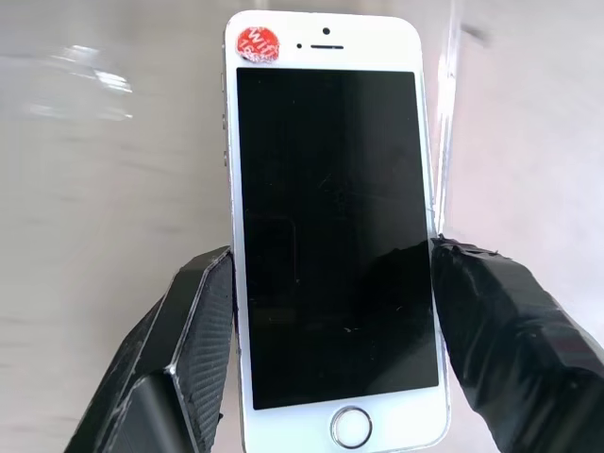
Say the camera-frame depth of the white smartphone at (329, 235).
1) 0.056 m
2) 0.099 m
2) 0.099 m
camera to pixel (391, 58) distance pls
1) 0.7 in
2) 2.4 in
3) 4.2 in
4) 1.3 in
3) 4.2 in
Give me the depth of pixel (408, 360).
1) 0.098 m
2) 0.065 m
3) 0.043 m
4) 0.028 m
1) 0.098 m
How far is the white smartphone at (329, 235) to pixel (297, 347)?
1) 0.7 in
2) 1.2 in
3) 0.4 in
2) 1.2 in
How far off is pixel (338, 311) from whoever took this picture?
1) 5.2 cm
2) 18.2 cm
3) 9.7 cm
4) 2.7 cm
3) 9.7 cm
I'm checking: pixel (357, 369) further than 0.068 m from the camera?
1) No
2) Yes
2) Yes
